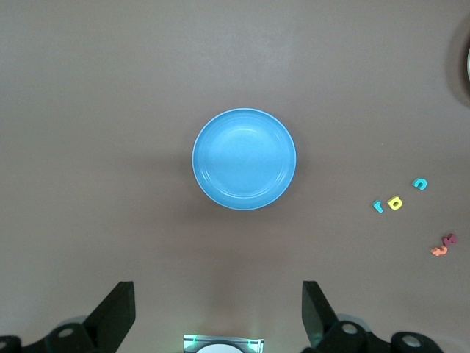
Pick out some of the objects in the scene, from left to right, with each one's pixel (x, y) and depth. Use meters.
1. blue plate: [244, 159], 0.560 m
2. yellow plastic letter: [395, 203], 0.589 m
3. blue plastic letter: [421, 184], 0.578 m

